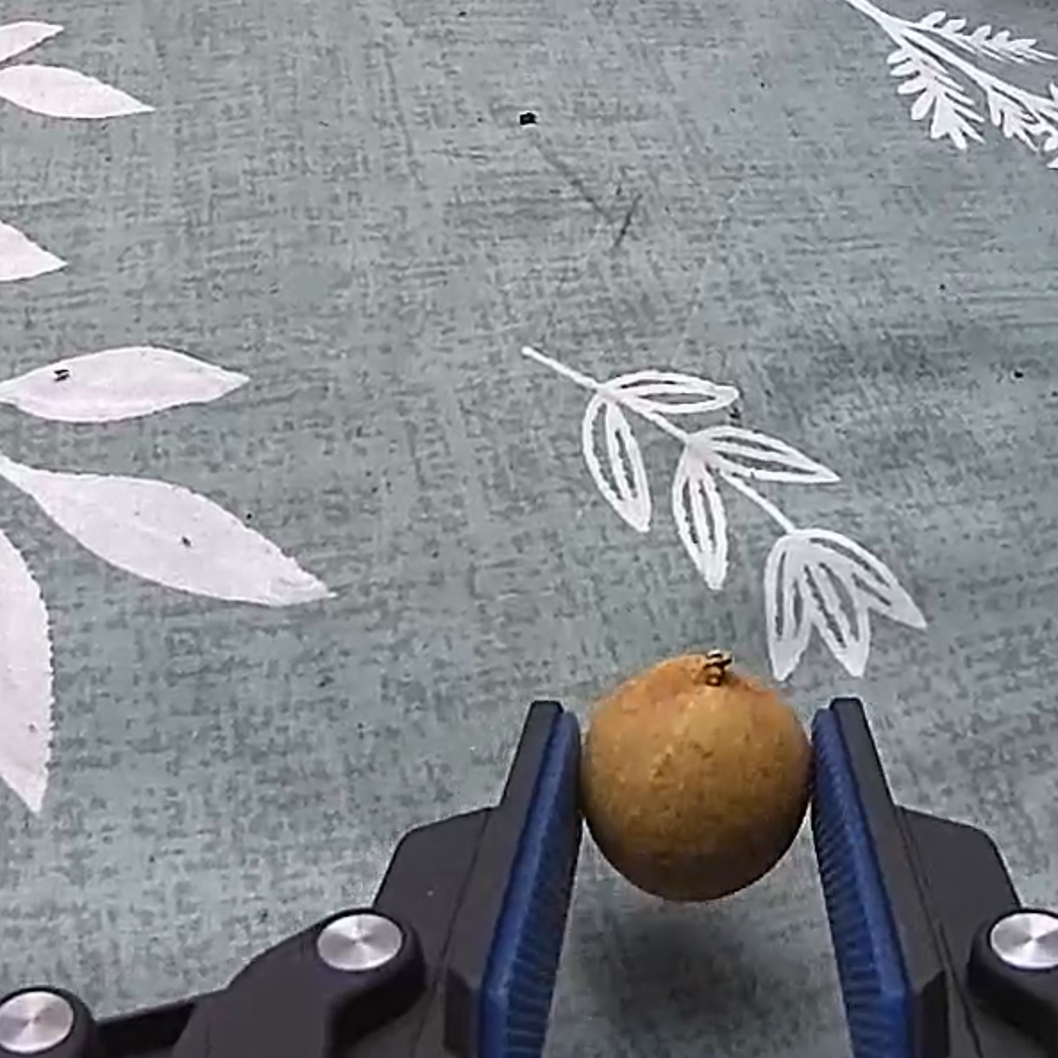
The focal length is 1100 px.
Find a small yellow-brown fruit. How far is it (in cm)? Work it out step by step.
Pixel: (694, 785)
Endpoints: (640, 674), (752, 884)
Size in pixels = √((752 − 640)² + (884 − 674)²) = 238 px
Actual size ≈ 2.5 cm
Distance from the camera = focal length × actual size / size in pixels = 1100 × 2.5 / 238 = 11.6 cm
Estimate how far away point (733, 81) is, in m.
0.255
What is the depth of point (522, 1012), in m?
0.077
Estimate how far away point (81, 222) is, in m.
0.180
